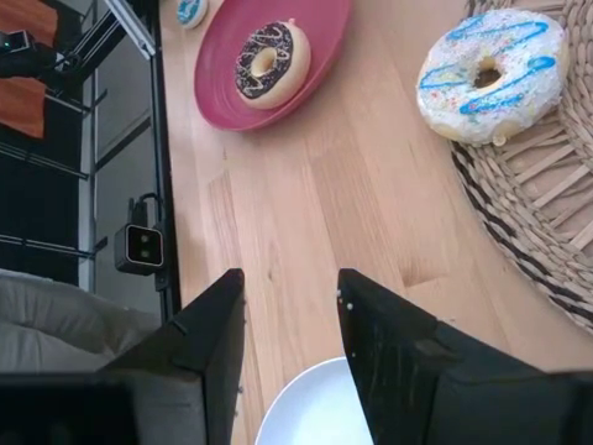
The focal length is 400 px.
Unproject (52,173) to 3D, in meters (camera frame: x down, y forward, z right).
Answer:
(-0.258, 1.975, -1.287)

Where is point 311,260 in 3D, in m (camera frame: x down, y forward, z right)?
(0.031, 0.334, 0.012)

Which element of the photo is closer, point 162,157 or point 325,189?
point 325,189

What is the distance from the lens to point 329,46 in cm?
35.8

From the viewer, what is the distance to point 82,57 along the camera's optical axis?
27.10 inches

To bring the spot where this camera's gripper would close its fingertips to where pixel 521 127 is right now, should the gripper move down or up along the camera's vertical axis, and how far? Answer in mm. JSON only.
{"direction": "up", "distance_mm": 73}

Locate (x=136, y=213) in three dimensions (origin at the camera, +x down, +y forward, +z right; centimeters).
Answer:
(-1.0, 43.0, -17.9)

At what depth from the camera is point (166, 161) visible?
49.3 cm

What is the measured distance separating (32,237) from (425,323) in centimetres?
214.1

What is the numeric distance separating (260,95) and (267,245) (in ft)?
0.460

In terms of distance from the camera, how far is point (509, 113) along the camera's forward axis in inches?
9.37

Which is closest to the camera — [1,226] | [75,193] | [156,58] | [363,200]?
[363,200]

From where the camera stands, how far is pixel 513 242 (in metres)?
0.244

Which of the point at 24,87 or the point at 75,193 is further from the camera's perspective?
the point at 75,193

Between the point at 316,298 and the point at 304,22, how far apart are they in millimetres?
269

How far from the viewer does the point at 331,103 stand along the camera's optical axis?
35.8cm

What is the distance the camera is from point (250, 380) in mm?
342

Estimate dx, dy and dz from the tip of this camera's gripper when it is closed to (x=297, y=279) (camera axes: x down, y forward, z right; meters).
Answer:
(0.031, 0.228, -0.001)

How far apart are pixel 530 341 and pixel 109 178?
7.229 feet

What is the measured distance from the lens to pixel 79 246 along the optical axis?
1982 mm

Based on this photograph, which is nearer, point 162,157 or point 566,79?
point 566,79

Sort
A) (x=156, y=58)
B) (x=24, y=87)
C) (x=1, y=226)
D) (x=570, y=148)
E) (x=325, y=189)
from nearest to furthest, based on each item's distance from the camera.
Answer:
(x=570, y=148)
(x=325, y=189)
(x=156, y=58)
(x=1, y=226)
(x=24, y=87)

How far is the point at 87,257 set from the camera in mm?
1988

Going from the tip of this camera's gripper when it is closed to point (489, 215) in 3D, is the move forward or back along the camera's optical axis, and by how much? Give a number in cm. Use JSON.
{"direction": "forward", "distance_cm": 14.6}

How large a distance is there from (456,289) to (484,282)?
0.057 ft

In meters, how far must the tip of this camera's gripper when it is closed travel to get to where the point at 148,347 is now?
0.054

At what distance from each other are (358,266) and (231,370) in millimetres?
234
